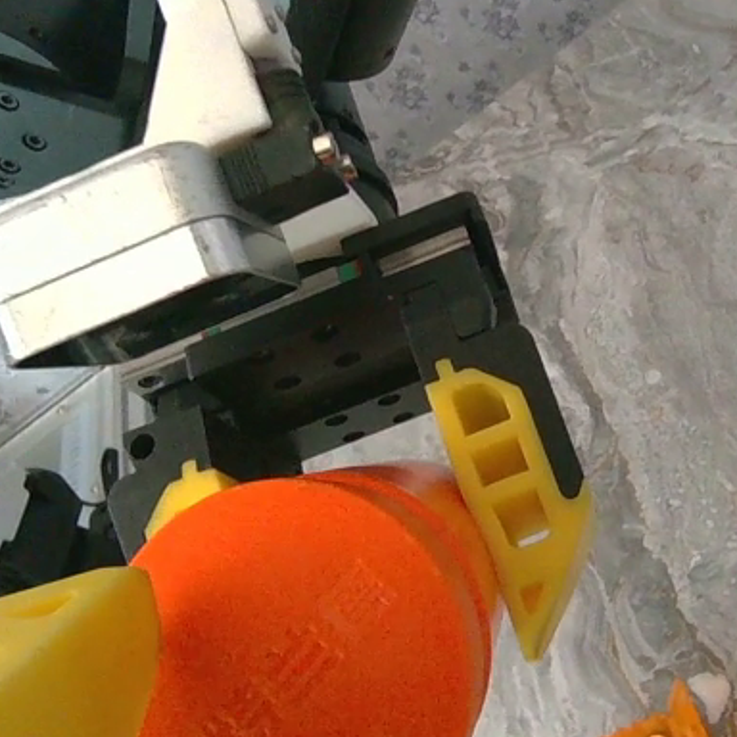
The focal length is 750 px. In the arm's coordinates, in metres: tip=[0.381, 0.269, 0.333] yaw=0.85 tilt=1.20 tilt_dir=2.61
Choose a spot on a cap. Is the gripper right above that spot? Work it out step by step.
Cap: pixel (317, 640)
Spot straight below the gripper: (462, 597)
Gap right in the image ≈ -0.017 m
Gap up in the image ≈ -0.005 m
Image right, in the arm's axes = (cos(yaw), sin(yaw)) = (cos(0.85), sin(0.85)) = (0.660, 0.751)
Image up, in the arm's axes = (-sin(yaw), cos(yaw)) = (-0.751, 0.660)
Move = gap right × image right + gap up × image up = -0.017 × (0.660, 0.751) + (-0.005) × (-0.751, 0.660) = (-0.007, -0.016) m
New position = tip + move = (0.381, 0.269) + (-0.007, -0.016) = (0.374, 0.253) m
Distance to move = √((-0.007)² + (-0.016)²) = 0.017 m
Lined up (within 0.02 m)? 0.017 < 0.02, so yes
